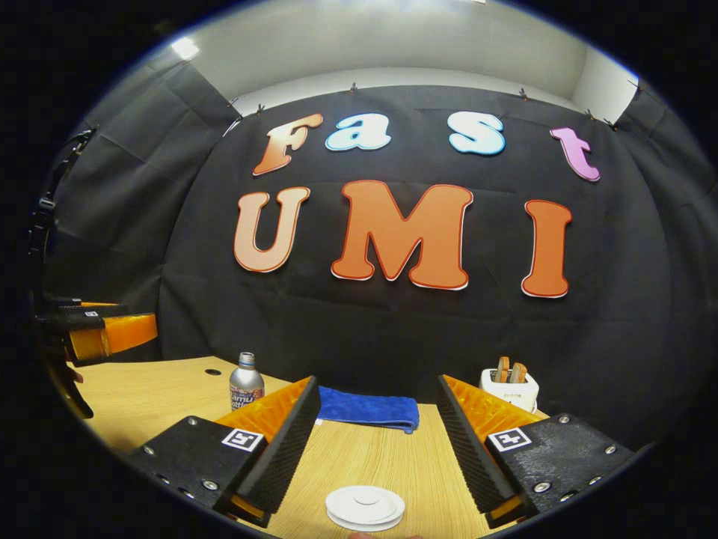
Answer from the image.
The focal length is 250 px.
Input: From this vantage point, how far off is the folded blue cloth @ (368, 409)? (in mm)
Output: approx. 513 millimetres
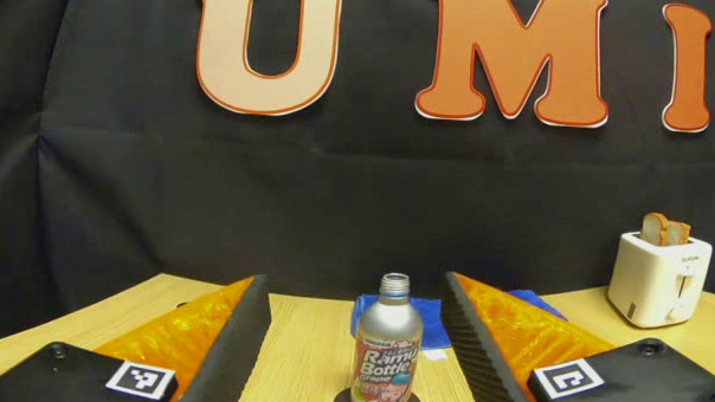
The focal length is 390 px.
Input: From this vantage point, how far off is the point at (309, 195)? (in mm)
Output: approx. 684 millimetres
